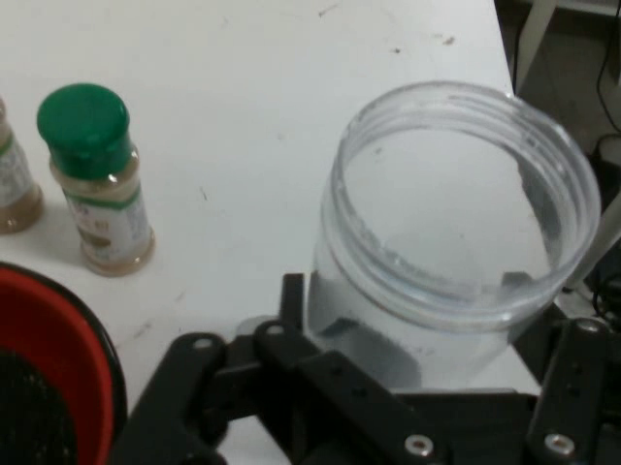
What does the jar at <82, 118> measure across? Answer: 0.034 metres
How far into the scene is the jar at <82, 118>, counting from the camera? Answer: 0.243 metres
